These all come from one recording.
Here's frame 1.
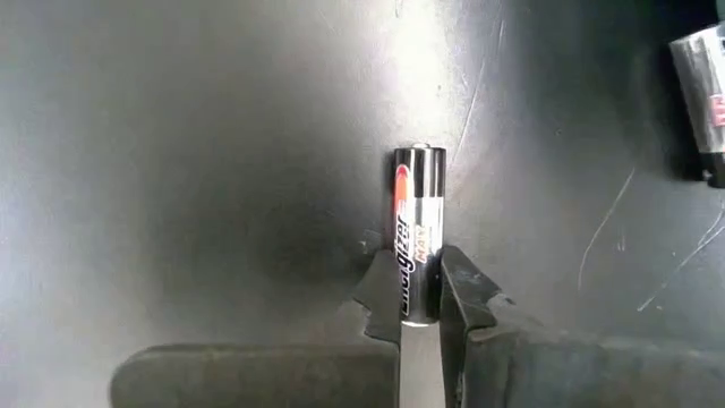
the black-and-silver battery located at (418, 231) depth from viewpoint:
10.0 cm.
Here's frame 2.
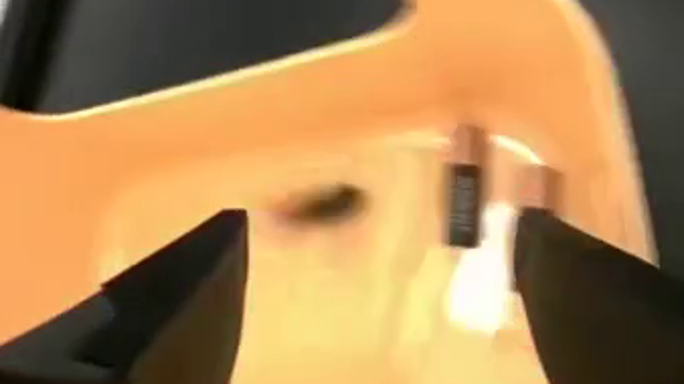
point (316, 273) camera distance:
29.1 cm.
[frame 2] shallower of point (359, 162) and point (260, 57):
Point (359, 162).
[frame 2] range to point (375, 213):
28.2 cm.
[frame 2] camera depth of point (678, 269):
25.2 cm.
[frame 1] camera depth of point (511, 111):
10.9 cm.
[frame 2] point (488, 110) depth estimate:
25.5 cm.
